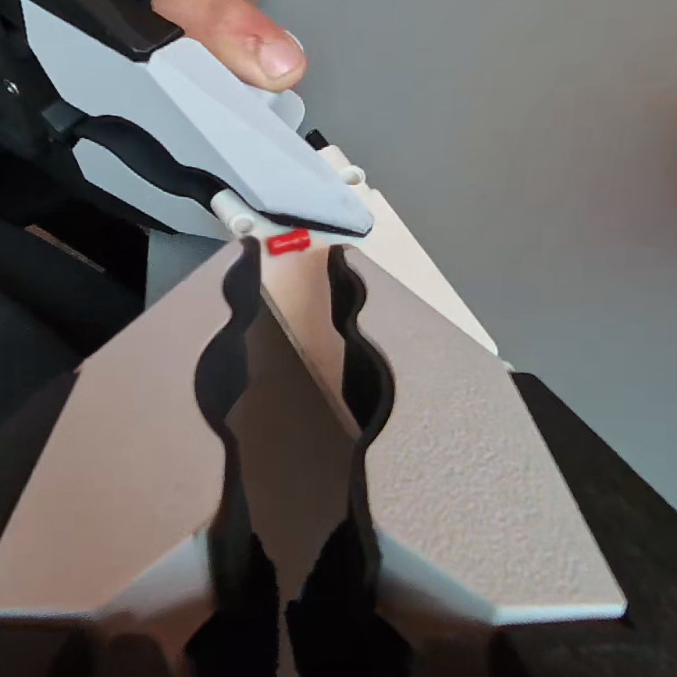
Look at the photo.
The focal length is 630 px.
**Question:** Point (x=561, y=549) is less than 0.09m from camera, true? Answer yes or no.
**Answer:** Yes

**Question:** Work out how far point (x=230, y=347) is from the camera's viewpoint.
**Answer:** 0.102m

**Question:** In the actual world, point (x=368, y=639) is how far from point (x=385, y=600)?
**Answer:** 0.086m

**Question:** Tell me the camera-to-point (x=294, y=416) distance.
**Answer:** 0.176m

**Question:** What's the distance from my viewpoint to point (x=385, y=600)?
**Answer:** 0.074m

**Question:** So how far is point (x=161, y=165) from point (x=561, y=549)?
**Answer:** 0.152m

